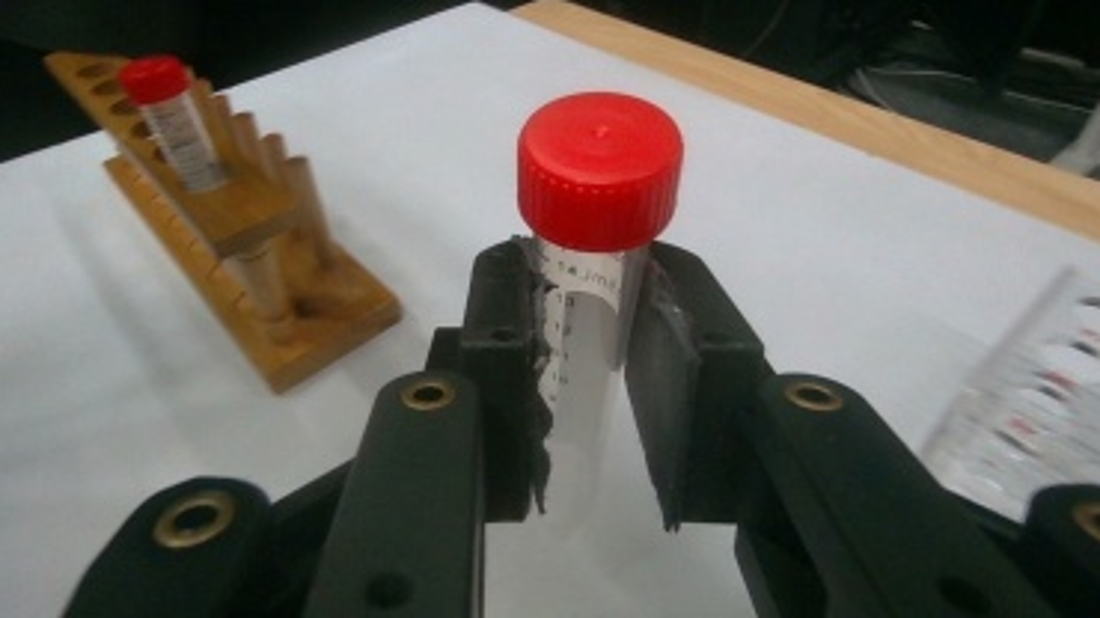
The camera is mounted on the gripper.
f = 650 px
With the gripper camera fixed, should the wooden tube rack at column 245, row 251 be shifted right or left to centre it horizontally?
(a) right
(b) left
a
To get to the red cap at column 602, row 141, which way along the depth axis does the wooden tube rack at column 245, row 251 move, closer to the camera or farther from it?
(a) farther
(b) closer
b
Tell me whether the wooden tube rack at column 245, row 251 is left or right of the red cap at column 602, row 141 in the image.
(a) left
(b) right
a
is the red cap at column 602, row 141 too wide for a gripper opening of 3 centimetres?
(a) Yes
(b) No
b
